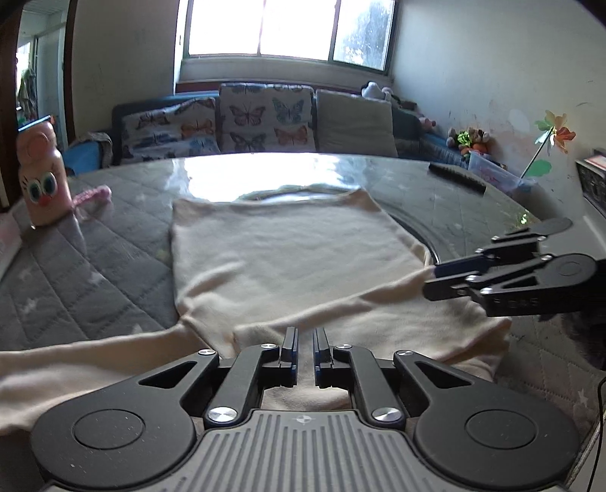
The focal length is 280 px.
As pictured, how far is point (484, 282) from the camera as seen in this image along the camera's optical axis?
0.563 feet

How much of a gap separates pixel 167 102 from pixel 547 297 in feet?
6.386

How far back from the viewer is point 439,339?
211 millimetres

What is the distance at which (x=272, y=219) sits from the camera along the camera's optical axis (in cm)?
34.6

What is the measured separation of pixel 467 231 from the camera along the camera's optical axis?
39.8 centimetres

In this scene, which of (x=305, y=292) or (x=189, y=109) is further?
(x=189, y=109)

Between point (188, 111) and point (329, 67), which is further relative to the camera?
point (329, 67)

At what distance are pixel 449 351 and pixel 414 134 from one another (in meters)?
2.249

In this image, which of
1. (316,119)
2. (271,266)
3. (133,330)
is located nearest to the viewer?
(133,330)

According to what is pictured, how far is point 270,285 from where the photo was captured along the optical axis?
0.827 ft

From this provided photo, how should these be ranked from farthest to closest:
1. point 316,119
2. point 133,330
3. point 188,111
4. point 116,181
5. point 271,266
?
1. point 316,119
2. point 188,111
3. point 116,181
4. point 271,266
5. point 133,330

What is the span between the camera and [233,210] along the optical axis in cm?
34.5

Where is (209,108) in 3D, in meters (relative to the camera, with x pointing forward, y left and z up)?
(1.455, 0.585, 0.958)

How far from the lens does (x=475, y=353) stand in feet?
0.636

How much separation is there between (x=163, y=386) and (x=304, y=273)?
20.5 cm

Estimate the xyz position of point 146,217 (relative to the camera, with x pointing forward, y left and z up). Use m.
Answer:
(0.321, 0.206, 0.063)

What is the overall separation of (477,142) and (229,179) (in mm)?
1912

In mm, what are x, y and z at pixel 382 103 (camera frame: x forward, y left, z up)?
(1778, -569, 1200)

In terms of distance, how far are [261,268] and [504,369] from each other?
0.251 metres

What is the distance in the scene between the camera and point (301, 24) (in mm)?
1941

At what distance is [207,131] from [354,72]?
174.5cm

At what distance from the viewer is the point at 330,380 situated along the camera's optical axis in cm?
9.9

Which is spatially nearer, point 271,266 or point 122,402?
point 122,402
